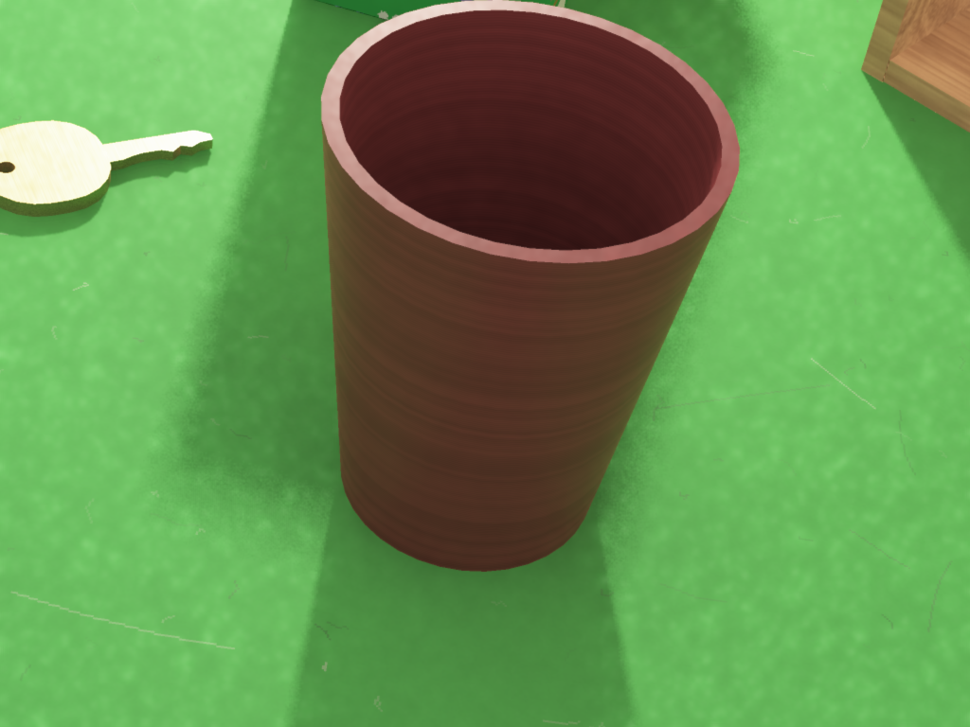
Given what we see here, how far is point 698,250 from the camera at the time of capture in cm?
34.2

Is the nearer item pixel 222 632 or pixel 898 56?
pixel 222 632

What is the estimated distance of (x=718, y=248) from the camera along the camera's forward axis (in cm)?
46.6

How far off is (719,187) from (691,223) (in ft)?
0.037

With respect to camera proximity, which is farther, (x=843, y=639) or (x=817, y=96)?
(x=817, y=96)

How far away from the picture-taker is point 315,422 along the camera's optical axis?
411 mm

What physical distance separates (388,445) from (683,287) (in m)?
0.060

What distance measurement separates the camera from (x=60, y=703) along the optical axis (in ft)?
1.166

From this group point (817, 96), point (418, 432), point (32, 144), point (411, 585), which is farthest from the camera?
point (817, 96)

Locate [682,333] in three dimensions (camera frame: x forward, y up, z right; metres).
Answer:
(0.444, 0.006, 0.042)

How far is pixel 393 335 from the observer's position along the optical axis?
346 millimetres

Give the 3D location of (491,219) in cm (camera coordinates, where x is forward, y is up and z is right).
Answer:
(39.6, 2.7, 0.1)

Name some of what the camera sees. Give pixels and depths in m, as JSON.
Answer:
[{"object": "key", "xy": [73, 164], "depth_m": 0.452}]

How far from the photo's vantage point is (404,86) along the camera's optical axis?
1.212 ft

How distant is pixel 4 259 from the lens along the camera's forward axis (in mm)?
433

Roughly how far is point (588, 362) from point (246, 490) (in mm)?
84

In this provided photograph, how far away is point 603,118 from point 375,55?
4.6 cm

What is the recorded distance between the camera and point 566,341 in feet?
1.109
